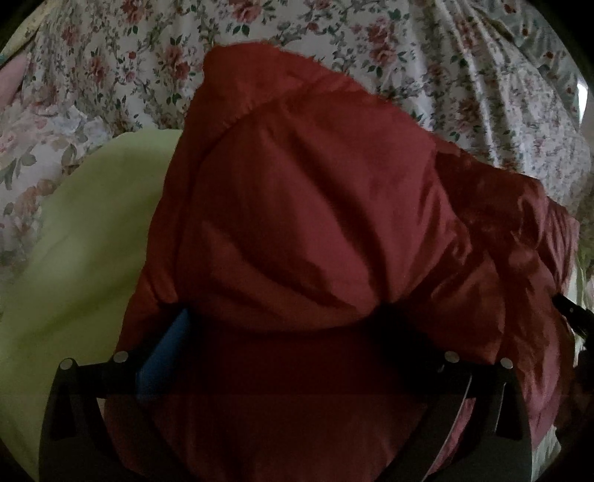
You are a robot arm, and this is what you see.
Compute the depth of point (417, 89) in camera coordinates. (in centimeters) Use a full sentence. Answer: The estimated depth of point (417, 89) from the camera is 18.6 cm.
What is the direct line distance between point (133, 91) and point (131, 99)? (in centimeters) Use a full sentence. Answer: The distance from point (133, 91) to point (131, 99) is 1.3 cm.
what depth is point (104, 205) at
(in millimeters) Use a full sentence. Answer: Point (104, 205) appears at a camera distance of 181 mm.
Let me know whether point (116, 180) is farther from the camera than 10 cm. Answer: Yes.
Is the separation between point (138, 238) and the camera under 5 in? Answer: No.
